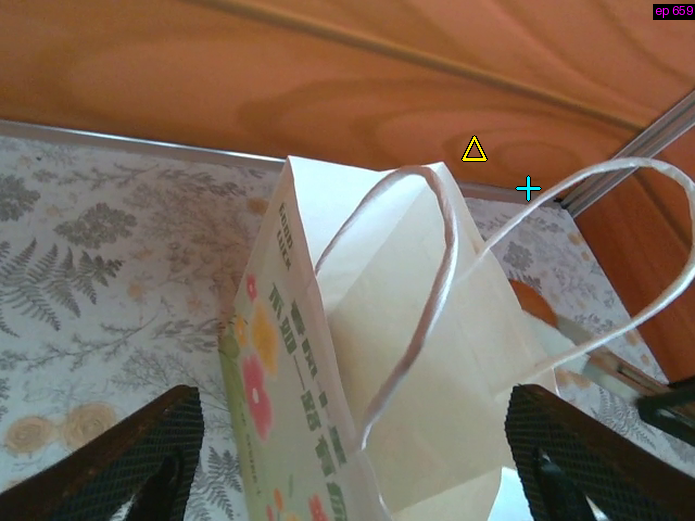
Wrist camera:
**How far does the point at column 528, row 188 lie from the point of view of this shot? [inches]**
33.8

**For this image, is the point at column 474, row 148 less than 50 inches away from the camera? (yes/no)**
Yes

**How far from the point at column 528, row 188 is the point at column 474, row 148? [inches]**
8.1

